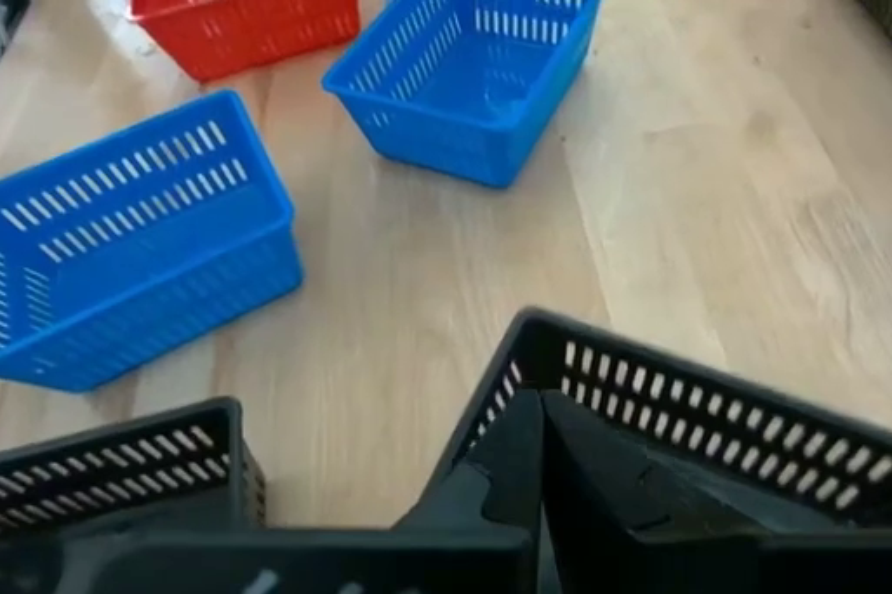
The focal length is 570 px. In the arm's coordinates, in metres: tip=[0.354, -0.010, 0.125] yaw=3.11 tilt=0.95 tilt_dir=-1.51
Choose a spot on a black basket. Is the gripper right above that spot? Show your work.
Black basket: at (830, 466)
Going straight down, the gripper lands at: (553, 549)
Offset right in the picture ≈ 0.096 m
Offset up in the picture ≈ 0.019 m
Picture right, in the arm's axes = (cos(yaw), sin(yaw)) = (cos(3.11), sin(3.11)) = (-1.000, 0.032)
Picture up, in the arm's axes = (-sin(yaw), cos(yaw)) = (-0.032, -1.000)
Move = offset right * picture right + offset up * picture up = 0.096 * (-1.000, 0.032) + 0.019 * (-0.032, -1.000) = (-0.097, -0.016) m
Goal = tip + move = (0.354, -0.010) + (-0.097, -0.016) = (0.257, -0.026) m
Length of the move = sqrt((-0.097)^2 + (-0.016)^2) = 0.098 m
Lined up (within 0.02 m)? 0.098 >= 0.02, so no
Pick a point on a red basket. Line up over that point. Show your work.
Red basket: at (223, 35)
Going straight down, the gripper lands at: (553, 549)
Offset right in the picture ≈ -0.195 m
Offset up in the picture ≈ 0.317 m
Picture right, in the arm's axes = (cos(yaw), sin(yaw)) = (cos(3.11), sin(3.11)) = (-1.000, 0.032)
Picture up, in the arm's axes = (-sin(yaw), cos(yaw)) = (-0.032, -1.000)
Move = offset right * picture right + offset up * picture up = -0.195 * (-1.000, 0.032) + 0.317 * (-0.032, -1.000) = (0.185, -0.323) m
Goal = tip + move = (0.354, -0.010) + (0.185, -0.323) = (0.539, -0.333) m
Length of the move = sqrt(0.185^2 + (-0.323)^2) = 0.372 m
Lined up already (within 0.02 m)? 0.372 >= 0.02, so no
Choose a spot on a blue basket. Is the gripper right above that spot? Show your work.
Blue basket: at (122, 245)
Going straight down, the gripper lands at: (553, 549)
Offset right in the picture ≈ -0.232 m
Offset up in the picture ≈ 0.165 m
Picture right, in the arm's axes = (cos(yaw), sin(yaw)) = (cos(3.11), sin(3.11)) = (-1.000, 0.032)
Picture up, in the arm's axes = (-sin(yaw), cos(yaw)) = (-0.032, -1.000)
Move = offset right * picture right + offset up * picture up = -0.232 * (-1.000, 0.032) + 0.165 * (-0.032, -1.000) = (0.227, -0.172) m
Goal = tip + move = (0.354, -0.010) + (0.227, -0.172) = (0.581, -0.182) m
Length of the move = sqrt(0.227^2 + (-0.172)^2) = 0.285 m
Lined up (within 0.02 m)? 0.285 >= 0.02, so no
